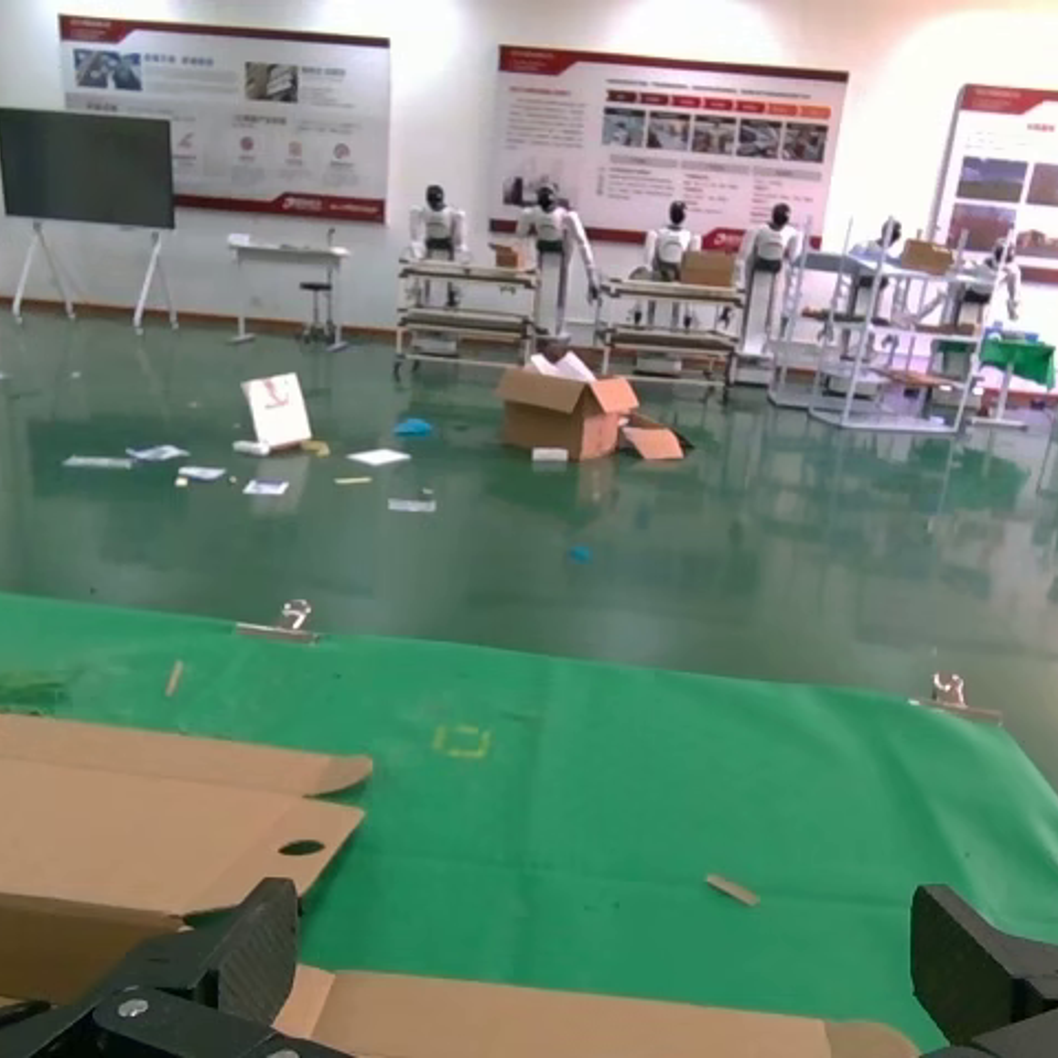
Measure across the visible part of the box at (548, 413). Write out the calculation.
Physical span ≈ 56.8 cm
Endpoints: (506, 410), (618, 420)
Span in the image = √((618 - 506)² + (420 - 410)²) = 112 px
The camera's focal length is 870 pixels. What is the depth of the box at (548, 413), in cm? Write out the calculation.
Depth = focal length · physical span / span in the image = 870 · 56.8 / 112 = 441.2 cm
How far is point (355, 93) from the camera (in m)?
5.54
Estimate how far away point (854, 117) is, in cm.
531.3
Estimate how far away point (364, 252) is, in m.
5.86
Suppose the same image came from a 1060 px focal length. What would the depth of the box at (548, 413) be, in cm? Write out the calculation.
Depth = focal length · physical span / span in the image = 1060 · 56.8 / 112 = 537.6 cm
